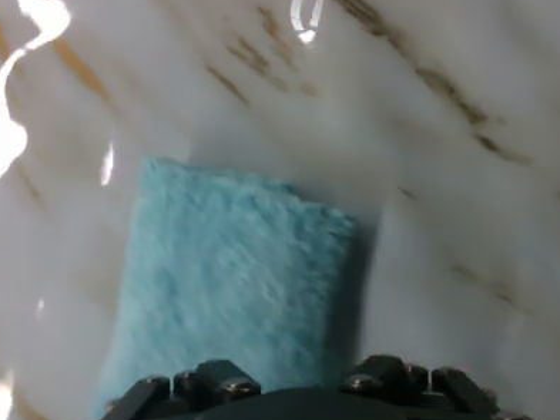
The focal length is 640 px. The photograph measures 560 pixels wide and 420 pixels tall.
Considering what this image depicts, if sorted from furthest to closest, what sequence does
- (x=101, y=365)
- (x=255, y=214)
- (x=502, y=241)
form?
(x=101, y=365) > (x=502, y=241) > (x=255, y=214)

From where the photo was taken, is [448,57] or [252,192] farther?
[448,57]

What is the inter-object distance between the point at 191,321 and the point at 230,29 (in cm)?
14.3

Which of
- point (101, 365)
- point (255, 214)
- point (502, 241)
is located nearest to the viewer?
point (255, 214)

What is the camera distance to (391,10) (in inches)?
12.13

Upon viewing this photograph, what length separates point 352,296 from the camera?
0.311m

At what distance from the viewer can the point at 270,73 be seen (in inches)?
12.43

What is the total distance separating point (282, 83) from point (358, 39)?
0.043m

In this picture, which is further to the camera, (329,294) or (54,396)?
(54,396)

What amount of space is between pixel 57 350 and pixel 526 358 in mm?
228

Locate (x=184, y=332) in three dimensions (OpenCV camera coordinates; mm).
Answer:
(-41, 53, 282)

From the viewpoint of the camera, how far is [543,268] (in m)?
0.300

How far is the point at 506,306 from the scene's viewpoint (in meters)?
0.303

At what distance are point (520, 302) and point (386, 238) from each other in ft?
0.228

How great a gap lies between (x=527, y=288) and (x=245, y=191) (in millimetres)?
142

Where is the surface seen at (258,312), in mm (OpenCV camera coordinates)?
(-9, 44, 278)

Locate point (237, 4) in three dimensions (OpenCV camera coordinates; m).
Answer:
(-0.021, -0.102, 0.318)

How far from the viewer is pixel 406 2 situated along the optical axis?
30.7 centimetres

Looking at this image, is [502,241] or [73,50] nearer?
[502,241]

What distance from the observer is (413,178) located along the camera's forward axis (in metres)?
0.307

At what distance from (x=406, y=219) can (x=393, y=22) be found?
96 mm

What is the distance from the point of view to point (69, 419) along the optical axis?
328 mm

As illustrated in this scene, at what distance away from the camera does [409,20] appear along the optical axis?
0.307 m
